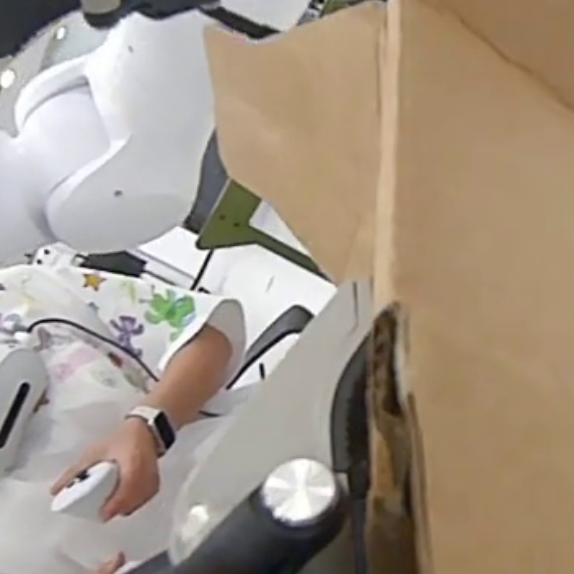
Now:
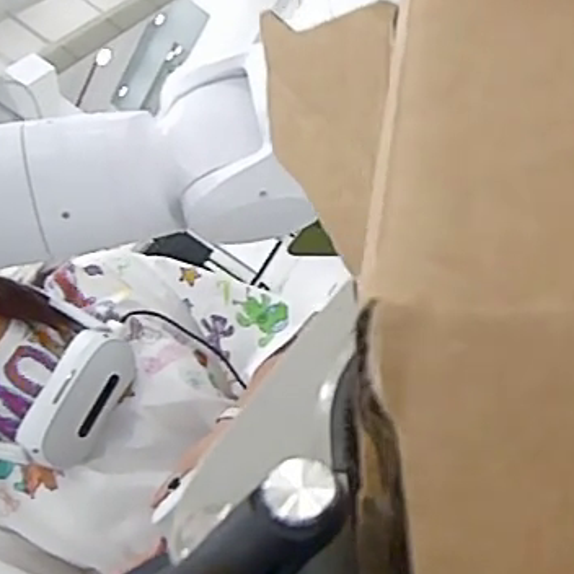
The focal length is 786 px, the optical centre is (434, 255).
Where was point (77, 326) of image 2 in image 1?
out of view
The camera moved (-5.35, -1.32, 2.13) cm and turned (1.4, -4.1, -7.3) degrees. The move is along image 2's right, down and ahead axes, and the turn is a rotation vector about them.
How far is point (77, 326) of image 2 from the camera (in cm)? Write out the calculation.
In image 1: out of view, so can't triangulate
Estimated depth: about 86.6 cm
